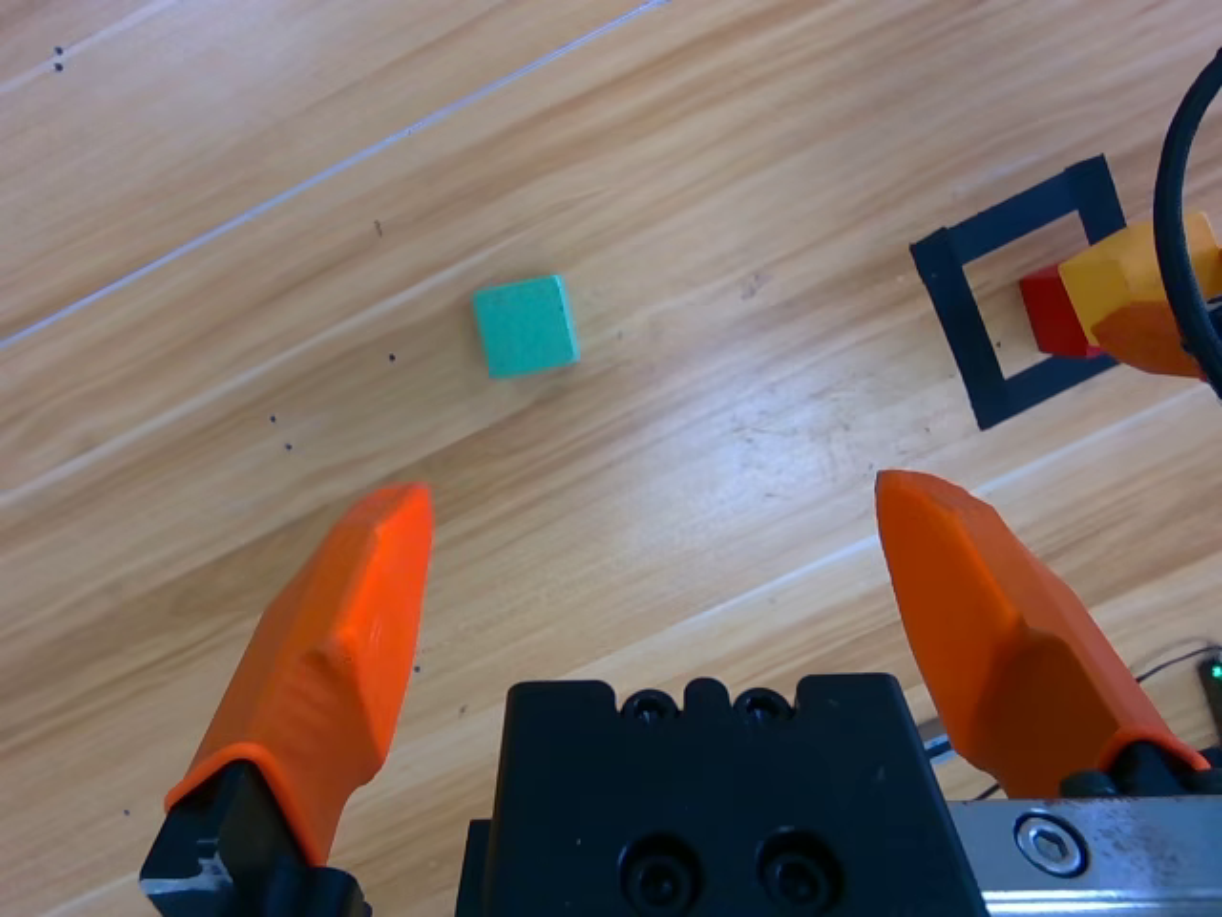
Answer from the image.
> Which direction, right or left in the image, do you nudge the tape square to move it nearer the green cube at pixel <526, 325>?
Left
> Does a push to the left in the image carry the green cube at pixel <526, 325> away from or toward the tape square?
Away from
